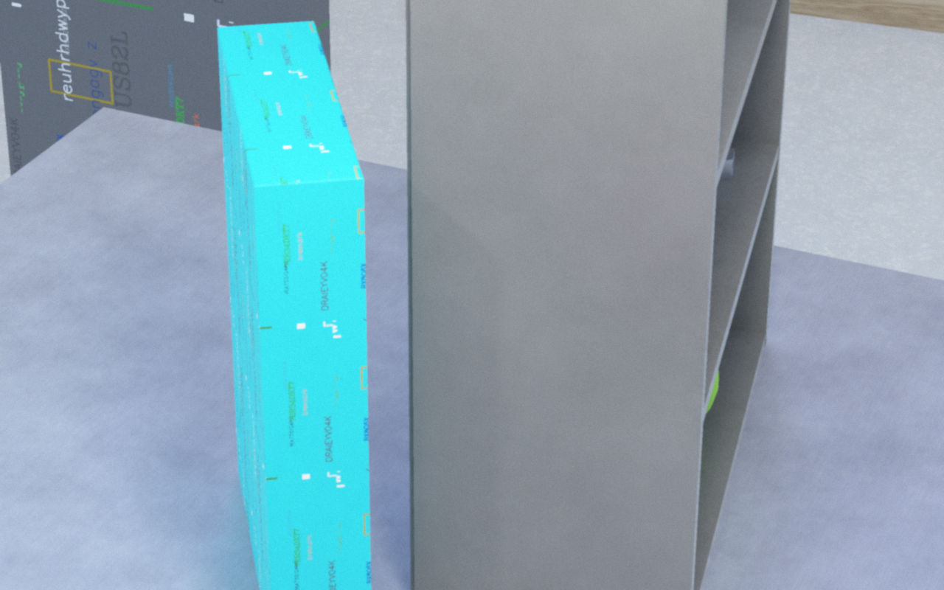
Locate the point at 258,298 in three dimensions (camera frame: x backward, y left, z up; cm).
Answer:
(-128.8, 10.7, -0.2)

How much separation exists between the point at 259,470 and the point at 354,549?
68 millimetres

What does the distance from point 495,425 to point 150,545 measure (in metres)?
0.250

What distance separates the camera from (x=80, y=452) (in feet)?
5.215

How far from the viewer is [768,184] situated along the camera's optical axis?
1.589 m

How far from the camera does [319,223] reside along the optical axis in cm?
127.3

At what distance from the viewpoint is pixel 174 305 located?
1.750 meters

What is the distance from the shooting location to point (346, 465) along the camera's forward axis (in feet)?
4.413

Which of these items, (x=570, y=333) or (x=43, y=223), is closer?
(x=570, y=333)

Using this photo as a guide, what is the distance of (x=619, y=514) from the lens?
1385mm

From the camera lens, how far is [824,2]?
14.324ft

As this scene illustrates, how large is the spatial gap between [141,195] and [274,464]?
23.47 inches

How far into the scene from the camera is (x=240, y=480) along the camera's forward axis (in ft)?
5.118

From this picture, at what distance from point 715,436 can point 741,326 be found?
13.3cm

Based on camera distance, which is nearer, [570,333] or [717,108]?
[717,108]

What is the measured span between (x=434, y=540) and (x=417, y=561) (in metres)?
0.018

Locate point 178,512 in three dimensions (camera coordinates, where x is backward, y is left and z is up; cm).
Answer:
(-153.2, 17.5, -13.0)

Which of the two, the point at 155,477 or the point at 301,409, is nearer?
the point at 301,409

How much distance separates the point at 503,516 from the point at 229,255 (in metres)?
0.227

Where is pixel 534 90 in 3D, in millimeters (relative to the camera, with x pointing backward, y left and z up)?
(-1274, -31, 101)

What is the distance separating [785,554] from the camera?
1.498m

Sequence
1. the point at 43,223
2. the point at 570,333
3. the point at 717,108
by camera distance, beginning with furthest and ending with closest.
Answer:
the point at 43,223 > the point at 570,333 > the point at 717,108

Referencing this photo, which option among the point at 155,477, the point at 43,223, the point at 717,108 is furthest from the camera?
the point at 43,223
